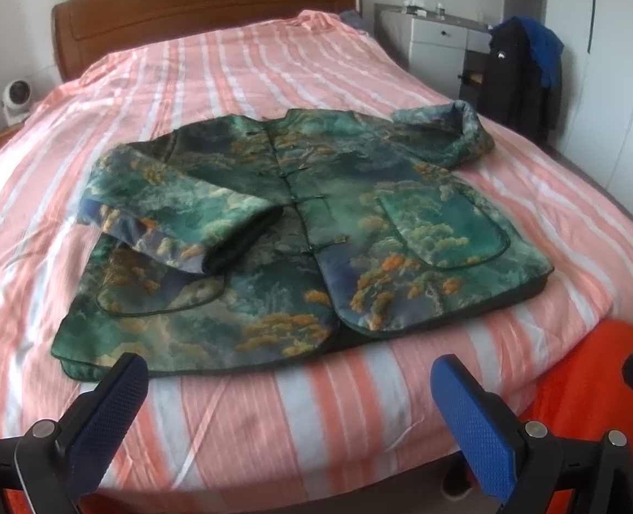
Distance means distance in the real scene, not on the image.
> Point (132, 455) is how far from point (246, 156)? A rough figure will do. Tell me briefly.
The estimated distance from point (132, 455) to point (246, 156) is 48 centimeters.
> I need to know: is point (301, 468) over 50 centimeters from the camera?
No
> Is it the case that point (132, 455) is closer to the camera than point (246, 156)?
Yes
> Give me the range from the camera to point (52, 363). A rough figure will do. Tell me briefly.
In camera coordinates, point (52, 363) has a depth of 26 centimeters.
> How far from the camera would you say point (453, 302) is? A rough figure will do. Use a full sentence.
From the viewpoint of this photo, point (453, 302) is 30 centimeters away.
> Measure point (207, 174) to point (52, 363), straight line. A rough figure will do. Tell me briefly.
Point (207, 174) and point (52, 363) sit about 35 centimeters from each other.
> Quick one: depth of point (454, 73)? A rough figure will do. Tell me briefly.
Point (454, 73) lies at roughly 172 centimeters from the camera.
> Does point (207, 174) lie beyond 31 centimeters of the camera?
Yes
